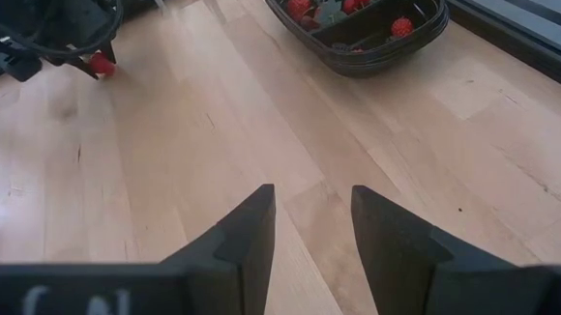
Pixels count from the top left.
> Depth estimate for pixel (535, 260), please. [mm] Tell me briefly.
Its depth is about 212 mm.
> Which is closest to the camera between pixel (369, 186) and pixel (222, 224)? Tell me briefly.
Pixel (222, 224) is closer.
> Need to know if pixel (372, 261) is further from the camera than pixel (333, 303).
no
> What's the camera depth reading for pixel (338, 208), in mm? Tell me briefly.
271 mm, roughly.
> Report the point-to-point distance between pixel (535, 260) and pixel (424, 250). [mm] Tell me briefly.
approx 217 mm
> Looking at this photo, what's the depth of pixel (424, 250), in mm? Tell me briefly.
I'd say 63 mm.
